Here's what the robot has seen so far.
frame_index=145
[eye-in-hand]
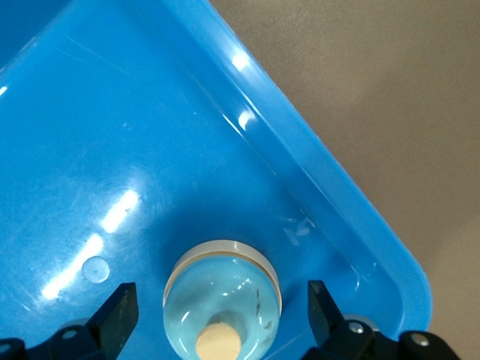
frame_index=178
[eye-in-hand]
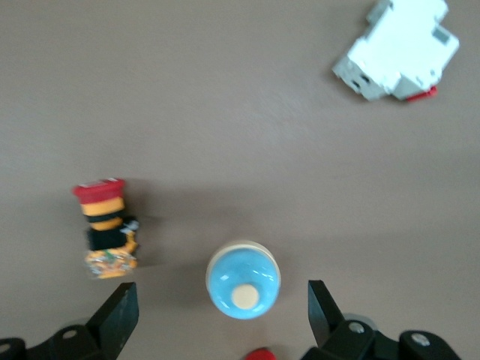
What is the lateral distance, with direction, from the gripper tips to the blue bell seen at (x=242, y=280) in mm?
12 mm right
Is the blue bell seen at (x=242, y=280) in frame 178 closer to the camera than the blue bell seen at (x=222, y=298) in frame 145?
no
